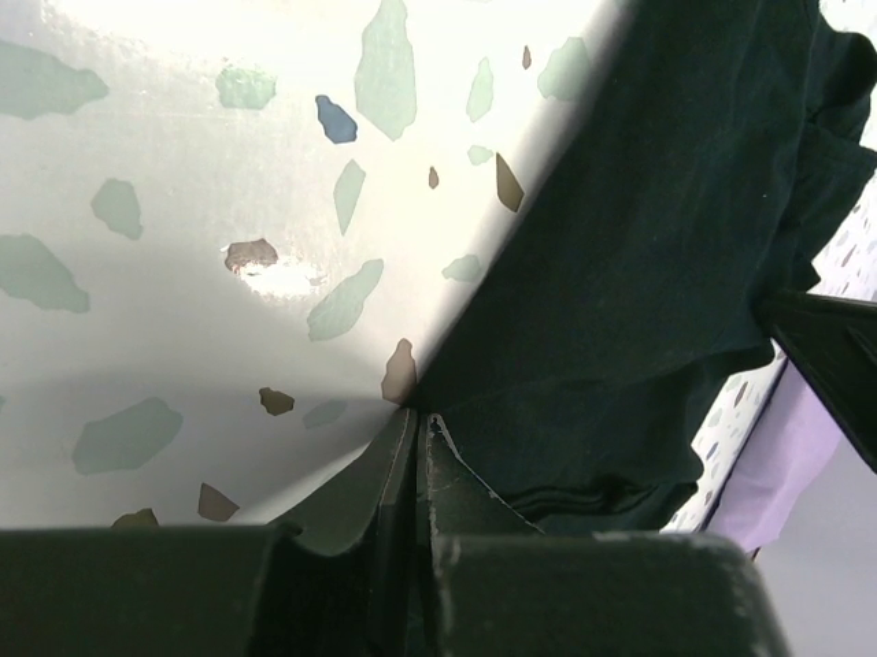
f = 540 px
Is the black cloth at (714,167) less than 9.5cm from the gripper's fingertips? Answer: No.
